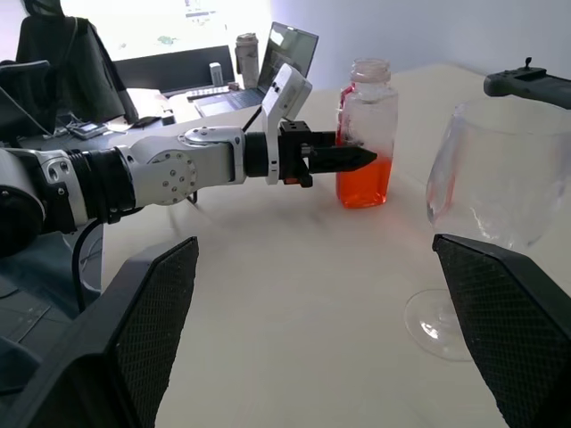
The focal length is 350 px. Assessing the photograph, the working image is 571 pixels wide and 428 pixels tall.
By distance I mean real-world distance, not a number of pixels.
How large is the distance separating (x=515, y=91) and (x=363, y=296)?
0.480 metres

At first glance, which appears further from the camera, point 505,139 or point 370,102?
point 370,102

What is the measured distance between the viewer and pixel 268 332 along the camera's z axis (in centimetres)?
29.1

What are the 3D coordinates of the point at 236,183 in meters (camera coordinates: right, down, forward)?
(-0.046, -0.036, 0.376)

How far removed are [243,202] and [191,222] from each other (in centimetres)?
6.8

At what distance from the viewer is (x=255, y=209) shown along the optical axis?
43.0 cm

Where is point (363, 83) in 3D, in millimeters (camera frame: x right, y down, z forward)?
(77, -124, 324)

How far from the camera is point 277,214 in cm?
42.0

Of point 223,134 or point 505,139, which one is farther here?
point 223,134

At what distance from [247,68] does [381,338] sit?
1067 millimetres

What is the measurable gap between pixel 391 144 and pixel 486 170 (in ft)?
0.675

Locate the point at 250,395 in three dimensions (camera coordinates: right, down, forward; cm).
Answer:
(-2.1, 12.6, 25.0)

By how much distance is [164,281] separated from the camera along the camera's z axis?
0.077 meters

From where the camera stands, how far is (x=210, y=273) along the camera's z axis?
0.354 meters

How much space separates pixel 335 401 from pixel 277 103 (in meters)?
0.257

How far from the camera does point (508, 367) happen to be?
0.071 metres

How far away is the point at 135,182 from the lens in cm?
31.7

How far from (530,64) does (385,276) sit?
0.595 metres

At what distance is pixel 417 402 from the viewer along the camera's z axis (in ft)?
0.776

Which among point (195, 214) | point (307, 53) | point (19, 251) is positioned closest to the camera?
point (19, 251)

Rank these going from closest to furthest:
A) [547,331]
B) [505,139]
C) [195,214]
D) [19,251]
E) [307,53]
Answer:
[547,331] < [505,139] < [19,251] < [195,214] < [307,53]

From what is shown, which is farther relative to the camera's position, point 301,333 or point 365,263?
point 365,263

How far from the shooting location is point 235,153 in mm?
354
